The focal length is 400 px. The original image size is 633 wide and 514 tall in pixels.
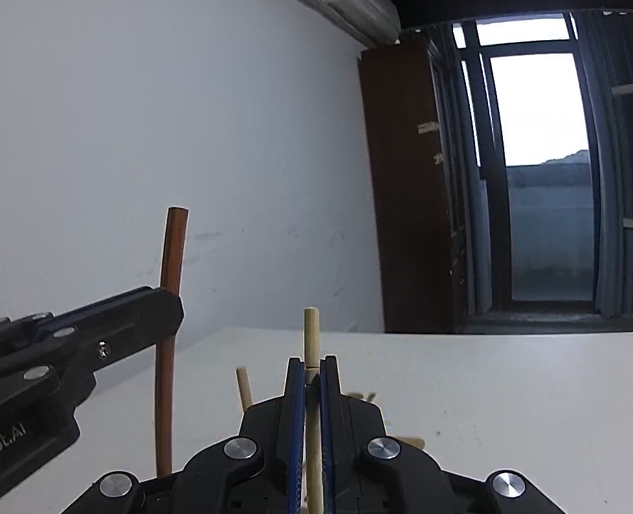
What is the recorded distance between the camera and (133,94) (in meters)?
0.896

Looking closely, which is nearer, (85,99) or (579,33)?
(85,99)

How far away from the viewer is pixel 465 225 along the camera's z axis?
8.622 ft

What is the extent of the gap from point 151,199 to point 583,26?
3.081m

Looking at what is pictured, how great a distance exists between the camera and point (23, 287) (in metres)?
0.652

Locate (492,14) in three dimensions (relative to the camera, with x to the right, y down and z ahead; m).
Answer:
(1.272, -1.789, 2.298)

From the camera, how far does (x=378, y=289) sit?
2.273 meters

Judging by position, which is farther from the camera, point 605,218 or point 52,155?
point 605,218

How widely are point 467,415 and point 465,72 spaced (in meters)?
2.947

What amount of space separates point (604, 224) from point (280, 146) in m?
2.337

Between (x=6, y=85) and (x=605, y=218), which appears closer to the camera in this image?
(x=6, y=85)

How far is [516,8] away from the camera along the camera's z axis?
85.91 inches

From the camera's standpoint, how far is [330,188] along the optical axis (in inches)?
70.92

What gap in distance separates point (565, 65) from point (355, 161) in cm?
197.4

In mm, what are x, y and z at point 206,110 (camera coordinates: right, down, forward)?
(-337, -454, 1133)

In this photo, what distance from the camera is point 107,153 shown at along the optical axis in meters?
0.838

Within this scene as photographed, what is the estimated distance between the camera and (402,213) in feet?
7.127

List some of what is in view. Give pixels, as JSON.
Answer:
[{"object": "brown chopstick", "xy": [173, 255]}, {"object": "pale bamboo chopstick", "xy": [311, 333]}]
